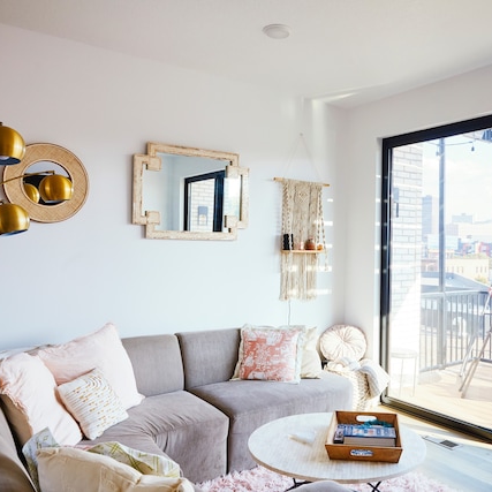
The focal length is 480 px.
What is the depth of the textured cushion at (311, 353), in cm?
355.1
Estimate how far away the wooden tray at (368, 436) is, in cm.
225.4
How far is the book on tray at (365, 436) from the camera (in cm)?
227.3
